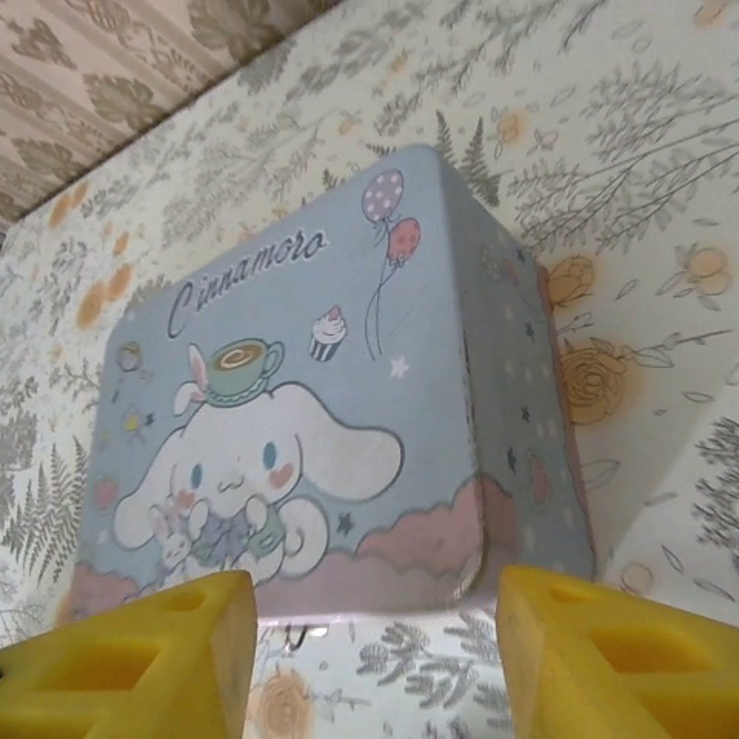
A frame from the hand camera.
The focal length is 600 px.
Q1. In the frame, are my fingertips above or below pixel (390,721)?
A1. Above

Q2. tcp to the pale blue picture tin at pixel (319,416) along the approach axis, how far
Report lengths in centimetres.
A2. 7.6cm

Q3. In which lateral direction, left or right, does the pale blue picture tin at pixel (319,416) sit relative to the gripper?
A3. Left

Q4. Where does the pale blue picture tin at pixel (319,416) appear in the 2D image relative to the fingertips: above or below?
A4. Above

